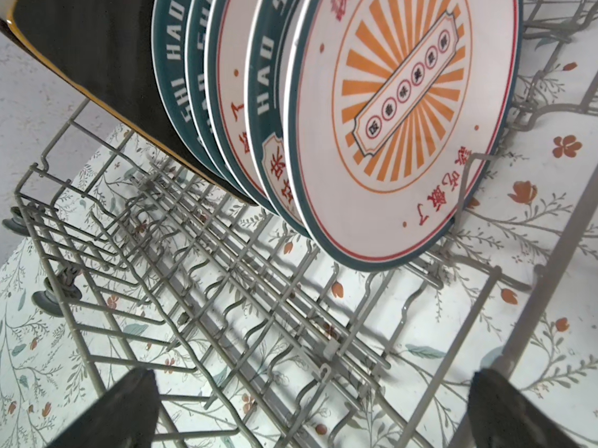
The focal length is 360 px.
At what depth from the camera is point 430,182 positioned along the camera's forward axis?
0.732ft

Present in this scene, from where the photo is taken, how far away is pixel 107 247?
418mm

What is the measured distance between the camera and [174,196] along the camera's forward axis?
394mm

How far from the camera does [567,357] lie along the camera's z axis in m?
0.190

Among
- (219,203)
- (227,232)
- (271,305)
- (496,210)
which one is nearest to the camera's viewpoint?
(496,210)

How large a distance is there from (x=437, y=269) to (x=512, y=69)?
129mm

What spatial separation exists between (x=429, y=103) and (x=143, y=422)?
0.613 ft

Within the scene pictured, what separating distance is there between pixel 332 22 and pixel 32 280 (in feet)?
1.644

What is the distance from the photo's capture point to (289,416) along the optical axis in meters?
0.251

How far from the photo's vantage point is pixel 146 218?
1.326 ft

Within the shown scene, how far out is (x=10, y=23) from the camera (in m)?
0.178

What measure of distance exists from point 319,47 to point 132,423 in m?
0.125

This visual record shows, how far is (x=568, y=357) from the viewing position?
0.190m

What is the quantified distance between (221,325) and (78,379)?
6.65 inches

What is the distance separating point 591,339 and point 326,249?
0.494ft

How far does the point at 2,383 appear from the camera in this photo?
41.8 centimetres

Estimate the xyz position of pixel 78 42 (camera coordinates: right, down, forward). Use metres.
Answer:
(-0.124, -0.097, 0.198)

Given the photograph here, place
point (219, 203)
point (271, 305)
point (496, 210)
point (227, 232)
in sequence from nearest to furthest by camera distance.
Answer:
1. point (496, 210)
2. point (271, 305)
3. point (227, 232)
4. point (219, 203)

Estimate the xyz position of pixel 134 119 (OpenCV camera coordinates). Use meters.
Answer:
(-0.106, -0.065, 0.231)

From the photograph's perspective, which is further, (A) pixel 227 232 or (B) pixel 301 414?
(A) pixel 227 232

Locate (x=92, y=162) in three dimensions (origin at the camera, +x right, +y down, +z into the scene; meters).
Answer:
(-0.291, -0.084, 0.511)

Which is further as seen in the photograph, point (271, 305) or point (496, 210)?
point (271, 305)

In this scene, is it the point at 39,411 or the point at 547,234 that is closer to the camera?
the point at 547,234
